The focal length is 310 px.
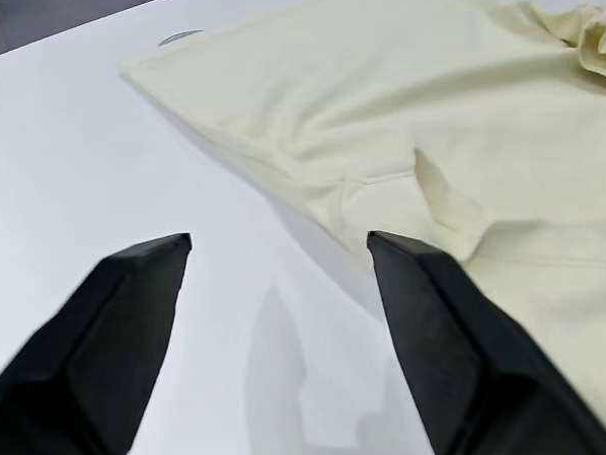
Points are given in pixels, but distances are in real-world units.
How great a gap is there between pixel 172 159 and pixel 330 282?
14.6cm

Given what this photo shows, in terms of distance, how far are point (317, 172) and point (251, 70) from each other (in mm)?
144

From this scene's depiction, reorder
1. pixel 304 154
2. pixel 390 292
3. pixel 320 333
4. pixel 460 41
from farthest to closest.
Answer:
pixel 460 41 → pixel 304 154 → pixel 320 333 → pixel 390 292

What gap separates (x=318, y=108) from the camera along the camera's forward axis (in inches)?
9.10

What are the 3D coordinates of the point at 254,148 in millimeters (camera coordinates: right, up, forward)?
(-33, 54, 209)

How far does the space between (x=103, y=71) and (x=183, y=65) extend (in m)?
0.083

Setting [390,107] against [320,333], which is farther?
[390,107]

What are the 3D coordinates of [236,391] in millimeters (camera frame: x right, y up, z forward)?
(-27, -67, 124)

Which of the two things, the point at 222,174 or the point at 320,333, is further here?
the point at 222,174

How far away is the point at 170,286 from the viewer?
0.282ft

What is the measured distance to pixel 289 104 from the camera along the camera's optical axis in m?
0.238

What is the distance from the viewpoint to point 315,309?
5.62 inches

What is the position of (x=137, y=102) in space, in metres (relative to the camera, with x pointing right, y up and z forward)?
(-0.139, 0.105, 0.262)

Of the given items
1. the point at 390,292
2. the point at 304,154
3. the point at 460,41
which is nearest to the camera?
the point at 390,292

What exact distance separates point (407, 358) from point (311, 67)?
0.852 ft

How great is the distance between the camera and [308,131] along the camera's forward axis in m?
0.216

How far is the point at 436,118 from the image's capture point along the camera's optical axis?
0.211m

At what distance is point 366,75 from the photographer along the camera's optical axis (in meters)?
0.255

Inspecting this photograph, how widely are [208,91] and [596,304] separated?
0.283 m

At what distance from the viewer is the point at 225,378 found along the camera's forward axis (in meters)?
0.128

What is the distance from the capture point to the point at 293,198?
0.181m

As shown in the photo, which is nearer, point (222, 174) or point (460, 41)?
point (222, 174)

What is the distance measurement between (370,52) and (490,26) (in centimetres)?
12.0
